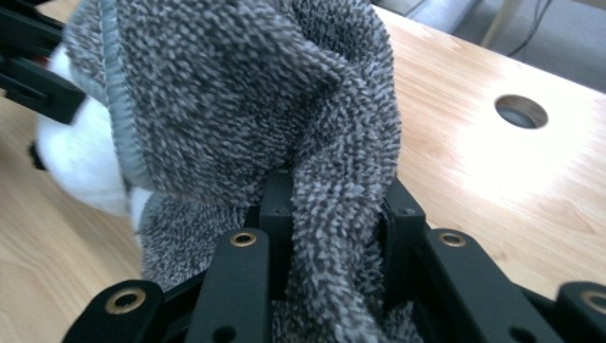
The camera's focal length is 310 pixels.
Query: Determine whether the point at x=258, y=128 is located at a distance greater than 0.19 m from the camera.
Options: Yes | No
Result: No
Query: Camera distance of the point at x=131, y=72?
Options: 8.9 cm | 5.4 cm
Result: 8.9 cm
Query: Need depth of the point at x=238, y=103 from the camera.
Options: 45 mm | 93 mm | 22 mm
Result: 93 mm
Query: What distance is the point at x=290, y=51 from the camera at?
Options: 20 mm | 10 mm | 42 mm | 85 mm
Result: 85 mm
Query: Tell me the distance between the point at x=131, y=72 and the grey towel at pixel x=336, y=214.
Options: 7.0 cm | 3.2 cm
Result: 7.0 cm
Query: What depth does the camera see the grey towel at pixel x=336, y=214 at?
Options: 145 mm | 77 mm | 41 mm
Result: 77 mm
